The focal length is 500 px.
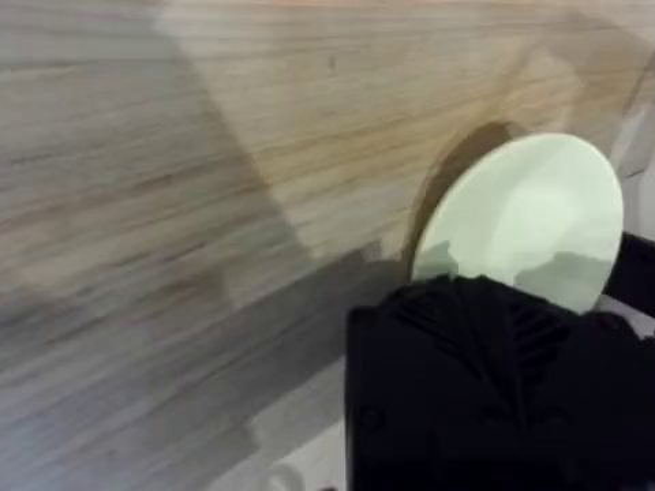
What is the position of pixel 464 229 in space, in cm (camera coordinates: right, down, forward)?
(5.5, -0.6, 19.8)

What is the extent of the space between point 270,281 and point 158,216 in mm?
42

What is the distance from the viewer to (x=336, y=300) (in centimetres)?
17.7

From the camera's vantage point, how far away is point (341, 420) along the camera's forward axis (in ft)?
0.646

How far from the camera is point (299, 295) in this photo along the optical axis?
16.5cm

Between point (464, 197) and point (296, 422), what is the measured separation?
10.9 centimetres

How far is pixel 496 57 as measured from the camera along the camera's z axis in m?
0.201

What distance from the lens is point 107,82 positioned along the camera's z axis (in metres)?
0.111

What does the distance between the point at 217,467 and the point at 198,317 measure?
0.180ft

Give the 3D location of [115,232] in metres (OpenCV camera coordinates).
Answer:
(-0.051, -0.003, 0.121)

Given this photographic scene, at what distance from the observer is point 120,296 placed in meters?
0.126

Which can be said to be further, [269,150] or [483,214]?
[483,214]

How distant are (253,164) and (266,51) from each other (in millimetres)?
30

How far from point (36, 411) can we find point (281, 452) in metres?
0.087

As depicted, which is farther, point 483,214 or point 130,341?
point 483,214

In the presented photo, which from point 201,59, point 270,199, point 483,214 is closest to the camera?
point 201,59

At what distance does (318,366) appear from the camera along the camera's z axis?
0.179m

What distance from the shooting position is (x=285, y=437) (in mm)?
178

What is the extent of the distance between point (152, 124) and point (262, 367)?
0.274 feet

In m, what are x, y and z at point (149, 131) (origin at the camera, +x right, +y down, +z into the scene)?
(-0.043, -0.027, 0.120)

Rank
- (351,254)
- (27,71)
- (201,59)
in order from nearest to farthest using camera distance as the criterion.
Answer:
(27,71), (201,59), (351,254)

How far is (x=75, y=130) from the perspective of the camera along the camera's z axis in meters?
0.110
